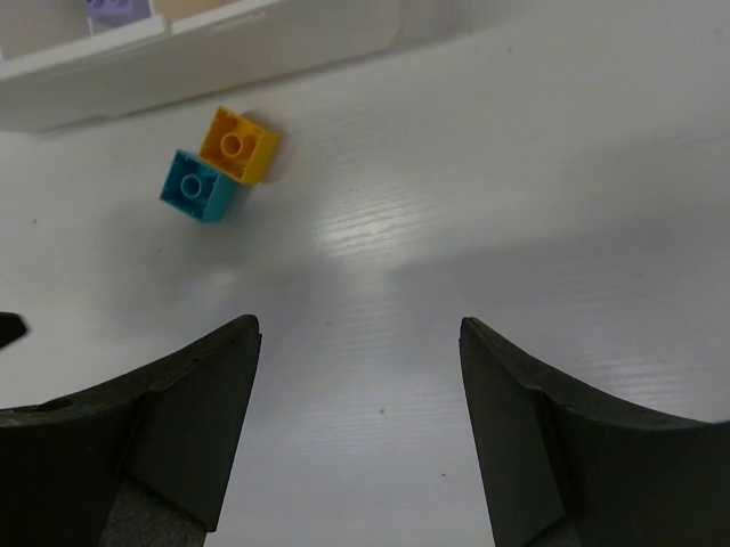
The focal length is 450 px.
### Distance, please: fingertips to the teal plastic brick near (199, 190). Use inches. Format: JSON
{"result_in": 6.1}

